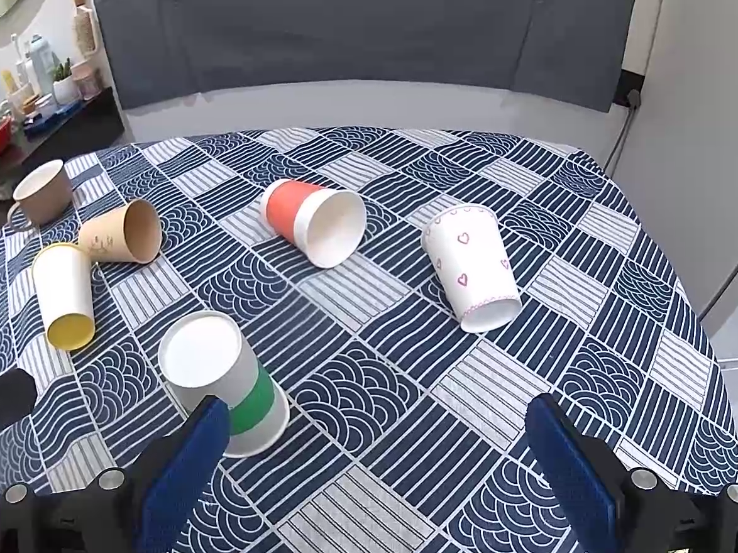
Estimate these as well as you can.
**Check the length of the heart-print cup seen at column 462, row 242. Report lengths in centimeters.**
10.6 centimeters

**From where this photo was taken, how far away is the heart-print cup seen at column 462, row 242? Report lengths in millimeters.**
301 millimeters

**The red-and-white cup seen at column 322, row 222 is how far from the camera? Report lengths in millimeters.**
336 millimeters

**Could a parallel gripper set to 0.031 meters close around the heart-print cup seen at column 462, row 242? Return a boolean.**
false

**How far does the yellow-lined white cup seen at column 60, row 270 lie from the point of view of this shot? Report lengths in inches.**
11.2 inches

